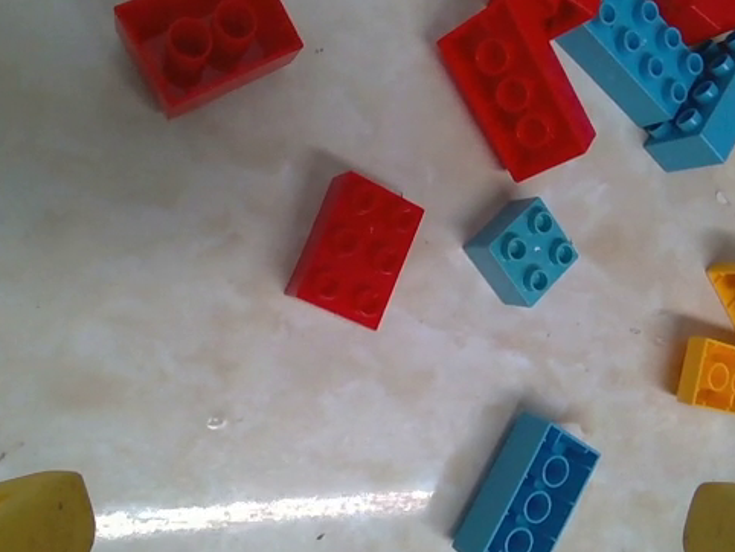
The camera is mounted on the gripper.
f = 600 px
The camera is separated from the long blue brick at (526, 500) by 0.233 m.
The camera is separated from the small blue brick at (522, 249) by 0.230 m.
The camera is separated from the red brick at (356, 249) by 0.206 m.
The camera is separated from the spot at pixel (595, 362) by 0.272 m.
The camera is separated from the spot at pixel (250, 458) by 0.217 m.
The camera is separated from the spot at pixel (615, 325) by 0.275 m.
